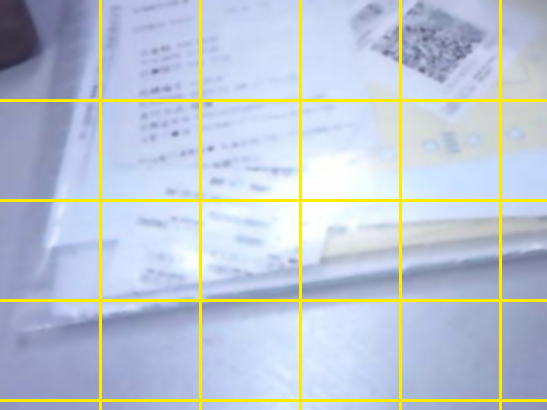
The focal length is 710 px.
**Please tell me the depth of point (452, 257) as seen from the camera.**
19.0 centimeters

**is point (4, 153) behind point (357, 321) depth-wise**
yes

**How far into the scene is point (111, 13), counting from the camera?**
26.8 centimeters

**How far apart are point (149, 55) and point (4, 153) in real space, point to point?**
5.7 centimeters

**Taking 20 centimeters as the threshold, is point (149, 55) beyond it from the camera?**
yes

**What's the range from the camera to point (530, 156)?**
20.4 centimeters

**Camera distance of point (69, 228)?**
21.3 centimeters

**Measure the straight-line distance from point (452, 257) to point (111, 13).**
15.9 centimeters

